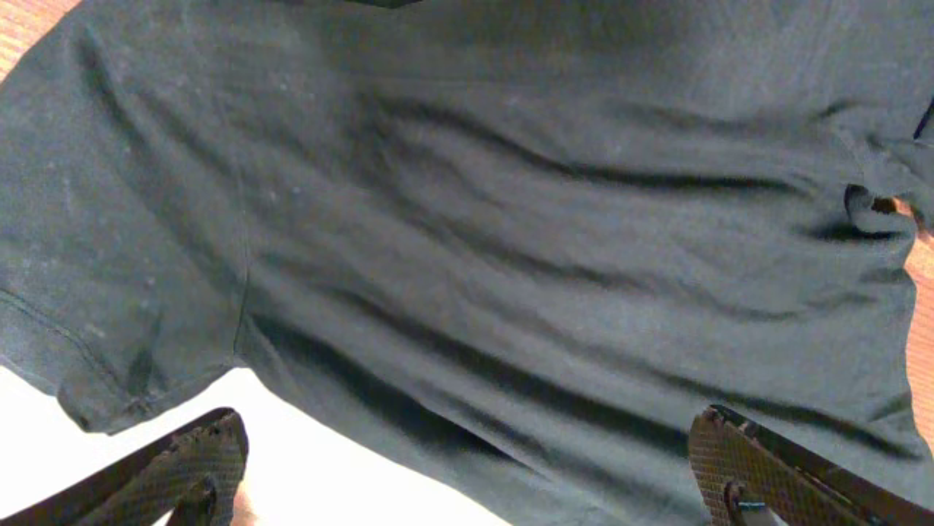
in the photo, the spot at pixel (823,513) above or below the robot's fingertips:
below
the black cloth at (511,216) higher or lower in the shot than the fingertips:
higher
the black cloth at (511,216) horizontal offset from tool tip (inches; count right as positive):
0.8
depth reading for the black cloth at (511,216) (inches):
9.4
